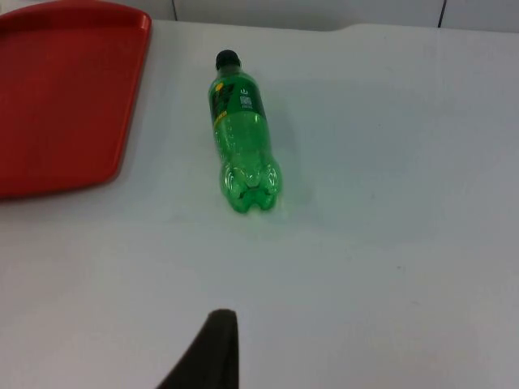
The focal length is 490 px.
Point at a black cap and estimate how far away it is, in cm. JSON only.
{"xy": [228, 59], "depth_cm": 60.6}
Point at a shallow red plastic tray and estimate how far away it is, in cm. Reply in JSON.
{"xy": [65, 89], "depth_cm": 64.6}
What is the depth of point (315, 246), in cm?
47.7
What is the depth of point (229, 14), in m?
0.76
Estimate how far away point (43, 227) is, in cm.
50.8
